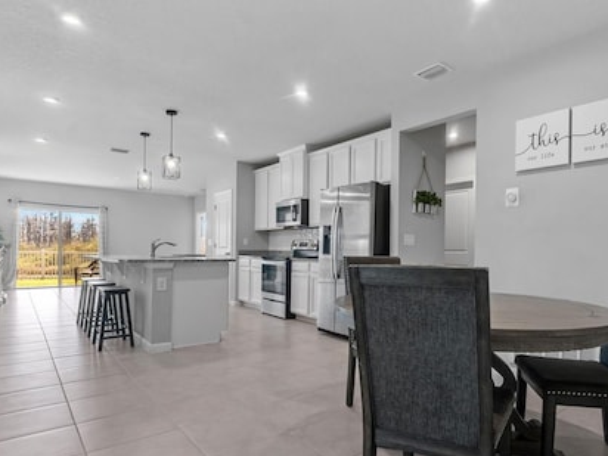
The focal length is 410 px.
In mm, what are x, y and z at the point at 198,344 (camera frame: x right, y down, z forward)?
(-1049, 1209, 4355)

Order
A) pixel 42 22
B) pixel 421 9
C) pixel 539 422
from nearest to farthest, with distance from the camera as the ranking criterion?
pixel 539 422 → pixel 421 9 → pixel 42 22

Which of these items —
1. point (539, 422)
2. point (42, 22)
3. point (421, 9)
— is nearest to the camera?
point (539, 422)

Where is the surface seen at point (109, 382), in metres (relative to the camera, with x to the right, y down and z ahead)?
(-1.41, 1.16, 3.22)

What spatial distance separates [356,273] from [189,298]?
10.9ft

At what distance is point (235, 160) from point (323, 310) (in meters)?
3.62

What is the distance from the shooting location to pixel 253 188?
7820mm

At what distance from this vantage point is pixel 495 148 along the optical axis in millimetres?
3397

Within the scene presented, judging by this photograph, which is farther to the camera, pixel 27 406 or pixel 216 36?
pixel 216 36

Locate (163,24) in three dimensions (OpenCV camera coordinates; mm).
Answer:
(-954, -1414, 3175)

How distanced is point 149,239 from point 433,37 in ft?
34.4

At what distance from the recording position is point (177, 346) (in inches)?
167

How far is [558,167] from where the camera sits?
2.92m

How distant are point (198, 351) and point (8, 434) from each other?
5.92ft

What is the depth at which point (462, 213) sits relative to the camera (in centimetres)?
598

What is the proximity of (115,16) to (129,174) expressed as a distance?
6.72m

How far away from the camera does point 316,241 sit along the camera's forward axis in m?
6.36

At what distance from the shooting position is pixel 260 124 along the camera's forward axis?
5.46m

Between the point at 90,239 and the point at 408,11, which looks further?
the point at 90,239

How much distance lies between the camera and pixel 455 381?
119 centimetres

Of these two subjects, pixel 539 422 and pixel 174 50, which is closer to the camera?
pixel 539 422

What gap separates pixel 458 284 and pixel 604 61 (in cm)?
263
